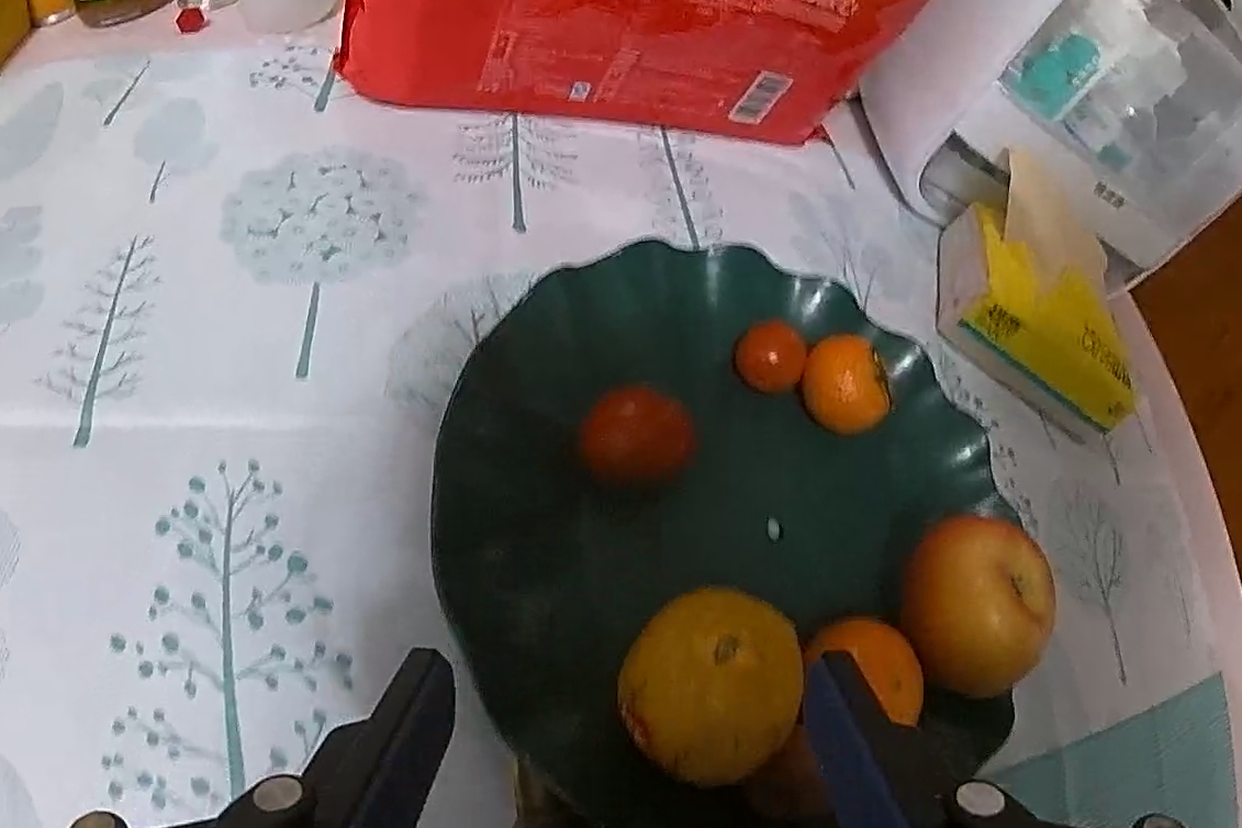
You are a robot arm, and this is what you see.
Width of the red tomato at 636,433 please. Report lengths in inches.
approximately 1.4 in
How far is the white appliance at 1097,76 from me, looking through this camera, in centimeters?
approximately 31.5 cm
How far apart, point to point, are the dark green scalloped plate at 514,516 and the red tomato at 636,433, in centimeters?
approximately 4.5 cm
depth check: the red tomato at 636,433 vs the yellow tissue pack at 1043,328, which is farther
the yellow tissue pack
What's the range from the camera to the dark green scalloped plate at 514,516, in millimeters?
approximately 203 mm
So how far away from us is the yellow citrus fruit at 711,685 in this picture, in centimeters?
approximately 16.4 cm
